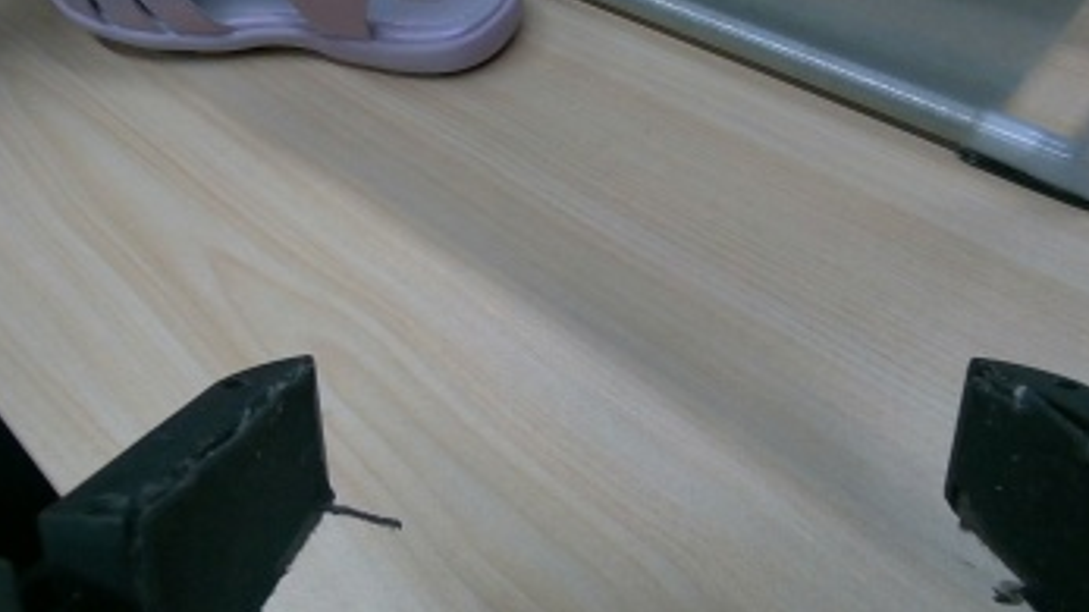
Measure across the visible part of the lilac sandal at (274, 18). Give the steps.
True span: about 16.0 cm
Edges: (70, 18), (519, 18)
Span in pixels = 519 - 70 = 449 px
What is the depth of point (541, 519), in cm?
14.4
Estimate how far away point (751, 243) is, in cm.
17.8
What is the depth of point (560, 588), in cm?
13.7
